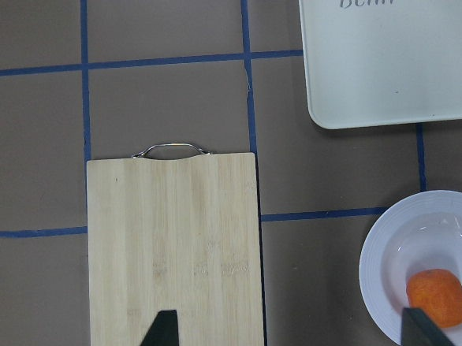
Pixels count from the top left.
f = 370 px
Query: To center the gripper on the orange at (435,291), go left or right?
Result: Right.
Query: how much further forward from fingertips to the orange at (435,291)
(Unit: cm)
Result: 30 cm.
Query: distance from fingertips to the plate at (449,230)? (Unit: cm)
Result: 44 cm.
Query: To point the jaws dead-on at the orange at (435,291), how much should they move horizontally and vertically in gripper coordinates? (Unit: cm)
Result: 22 cm to the right and 11 cm down.
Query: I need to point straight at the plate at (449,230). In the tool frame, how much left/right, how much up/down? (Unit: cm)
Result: 26 cm to the right and 4 cm down.
